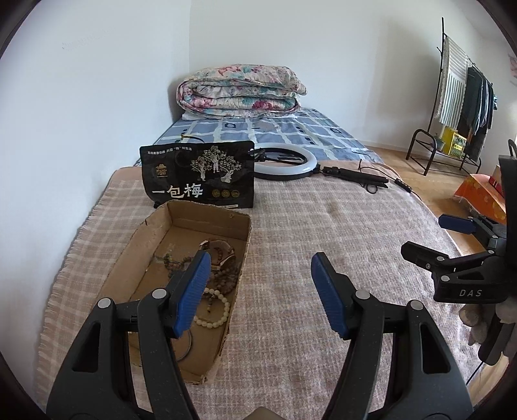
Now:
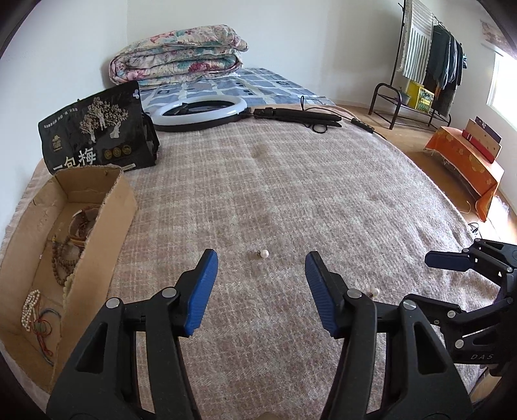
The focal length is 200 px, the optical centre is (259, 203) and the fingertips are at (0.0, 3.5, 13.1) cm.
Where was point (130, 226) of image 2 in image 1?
[246, 257]
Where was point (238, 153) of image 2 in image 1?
[318, 208]
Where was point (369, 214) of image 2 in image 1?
[402, 261]
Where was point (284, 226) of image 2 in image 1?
[352, 266]
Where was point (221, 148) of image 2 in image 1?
[304, 202]
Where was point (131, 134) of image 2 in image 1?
[241, 182]
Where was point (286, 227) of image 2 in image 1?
[354, 267]
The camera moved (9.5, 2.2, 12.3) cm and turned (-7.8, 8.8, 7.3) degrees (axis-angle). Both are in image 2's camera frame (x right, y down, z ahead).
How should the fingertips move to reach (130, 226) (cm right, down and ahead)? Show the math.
In image 1: (246, 257)
Lens distortion: too large to triangulate
Estimated depth ≈ 20.7 cm
Right of the camera ≈ -15.9 cm
Down from the camera ≈ 2.8 cm
Offset = (right, down, depth) - fingertips = (-15.9, 2.8, 20.7) - (0.0, 3.5, 13.1) = (-15.9, -0.7, 7.6) cm
Between the fingers? no
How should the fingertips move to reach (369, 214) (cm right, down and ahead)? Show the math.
In image 1: (402, 261)
Lens distortion: too large to triangulate
Estimated depth ≈ 23.9 cm
Right of the camera ≈ 14.8 cm
Down from the camera ≈ 1.5 cm
Offset = (right, down, depth) - fingertips = (14.8, 1.5, 23.9) - (0.0, 3.5, 13.1) = (14.8, -2.0, 10.8) cm
Between the fingers? no
